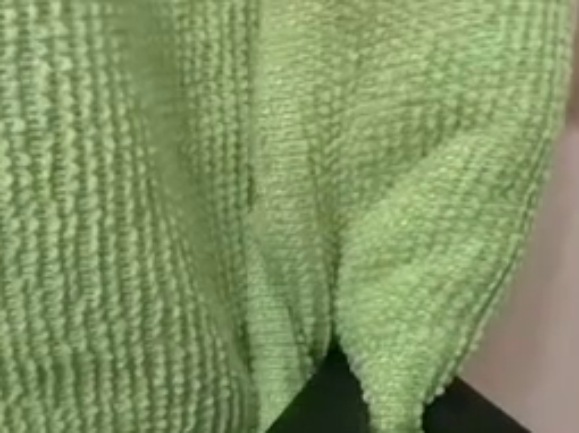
Query: Please verify whether the lens is less than 20 cm from the surface at (60,232).
Result: yes
Query: Is the surface at (577,422) nearer the camera than the surface at (89,221), or is it the reverse?
Result: the surface at (89,221)
Query: Is the surface at (339,123) less than 20 cm from the camera?
Result: yes
Query: How far is the surface at (577,422) to the surface at (89,221)?
Result: 10.5 cm
Query: Determine whether the surface at (28,323) is positioned at a distance of less than 5.2 cm from the camera.
Result: no
